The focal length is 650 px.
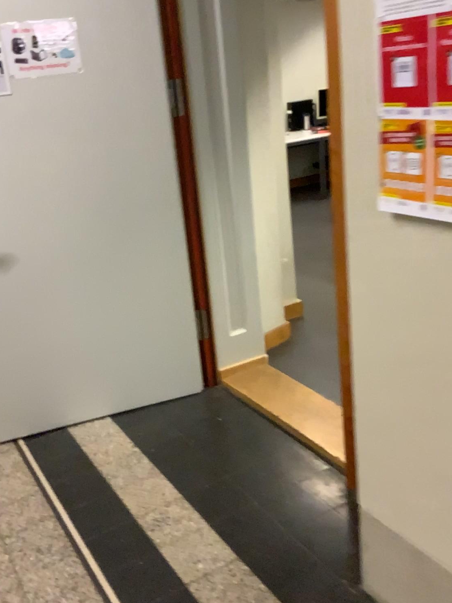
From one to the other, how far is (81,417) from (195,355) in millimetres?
621

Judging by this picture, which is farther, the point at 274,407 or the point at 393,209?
the point at 274,407

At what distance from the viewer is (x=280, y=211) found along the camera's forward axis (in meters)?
3.80

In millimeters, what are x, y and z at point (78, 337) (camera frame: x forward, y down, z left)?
(3026, 167, 684)

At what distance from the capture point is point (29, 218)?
110 inches

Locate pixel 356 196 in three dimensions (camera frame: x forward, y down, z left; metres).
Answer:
(1.57, -0.25, -0.31)

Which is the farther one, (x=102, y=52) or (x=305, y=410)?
(x=305, y=410)

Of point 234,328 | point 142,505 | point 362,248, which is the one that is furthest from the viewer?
point 234,328

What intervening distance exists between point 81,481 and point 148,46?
6.06 feet

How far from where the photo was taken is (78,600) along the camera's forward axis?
2.08 m

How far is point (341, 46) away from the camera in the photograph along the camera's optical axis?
154cm

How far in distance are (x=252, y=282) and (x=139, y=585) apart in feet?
5.73

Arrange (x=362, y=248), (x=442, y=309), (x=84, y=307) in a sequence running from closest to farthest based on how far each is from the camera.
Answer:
(x=442, y=309) < (x=362, y=248) < (x=84, y=307)

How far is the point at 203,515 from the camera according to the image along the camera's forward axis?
7.92ft

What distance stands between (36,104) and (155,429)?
4.98 ft

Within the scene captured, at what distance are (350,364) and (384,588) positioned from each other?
0.67 m

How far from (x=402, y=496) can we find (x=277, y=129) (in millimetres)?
2411

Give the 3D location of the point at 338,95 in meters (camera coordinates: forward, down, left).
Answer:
(1.65, -0.52, -0.29)

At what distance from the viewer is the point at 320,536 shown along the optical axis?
7.35 feet

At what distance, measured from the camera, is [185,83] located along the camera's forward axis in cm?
291

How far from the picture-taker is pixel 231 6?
2997 millimetres

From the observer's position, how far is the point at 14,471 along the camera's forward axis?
279 centimetres

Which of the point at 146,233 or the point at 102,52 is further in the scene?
the point at 146,233
